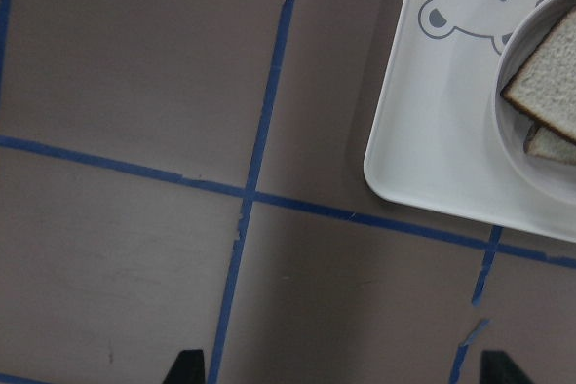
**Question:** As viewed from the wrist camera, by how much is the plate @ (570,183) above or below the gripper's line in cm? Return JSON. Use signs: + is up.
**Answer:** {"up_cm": 4}

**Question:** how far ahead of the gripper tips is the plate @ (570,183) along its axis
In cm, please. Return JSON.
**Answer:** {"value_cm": 27}

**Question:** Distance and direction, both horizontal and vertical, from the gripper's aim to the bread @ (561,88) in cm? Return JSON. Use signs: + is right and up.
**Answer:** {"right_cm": 21, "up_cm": 13}

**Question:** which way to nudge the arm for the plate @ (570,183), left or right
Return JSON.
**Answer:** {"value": "right"}

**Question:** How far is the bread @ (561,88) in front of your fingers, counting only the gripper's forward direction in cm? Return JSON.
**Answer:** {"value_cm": 24}

